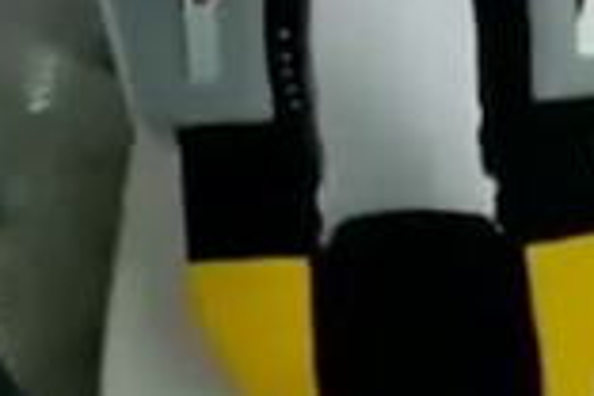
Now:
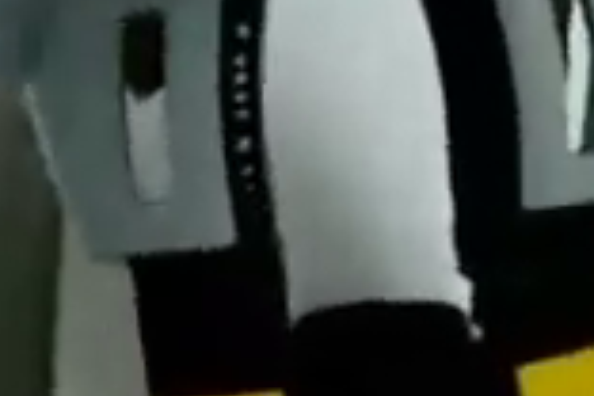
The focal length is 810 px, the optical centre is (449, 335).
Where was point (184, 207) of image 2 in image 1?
[229, 87]
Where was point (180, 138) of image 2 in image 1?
[229, 29]
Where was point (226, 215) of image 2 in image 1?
[265, 93]
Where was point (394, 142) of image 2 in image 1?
[442, 77]
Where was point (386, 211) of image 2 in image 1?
[422, 131]
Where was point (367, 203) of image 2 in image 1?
[406, 126]
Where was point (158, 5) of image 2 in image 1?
out of view
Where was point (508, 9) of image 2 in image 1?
out of view
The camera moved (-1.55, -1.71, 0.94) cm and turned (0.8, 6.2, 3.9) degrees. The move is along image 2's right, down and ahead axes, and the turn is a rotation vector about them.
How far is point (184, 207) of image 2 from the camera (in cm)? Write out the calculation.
Match in image 1: (229, 87)
Lens distortion: too large to triangulate
Estimated depth ≈ 10.5 cm
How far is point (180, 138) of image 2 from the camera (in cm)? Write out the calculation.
Match in image 1: (229, 29)
Lens distortion: too large to triangulate
Estimated depth ≈ 10.3 cm
